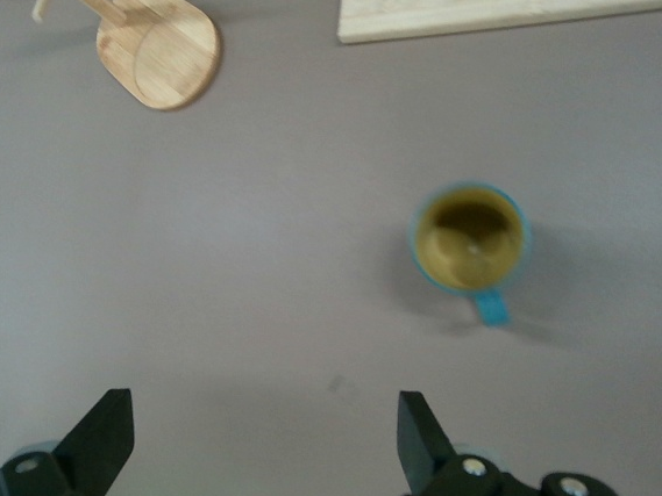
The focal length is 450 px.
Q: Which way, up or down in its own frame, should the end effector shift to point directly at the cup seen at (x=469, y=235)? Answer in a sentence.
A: It's up in the gripper's frame.
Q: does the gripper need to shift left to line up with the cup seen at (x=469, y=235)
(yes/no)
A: no
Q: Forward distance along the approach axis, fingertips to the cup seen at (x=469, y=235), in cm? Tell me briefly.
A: Around 23.3 cm forward.
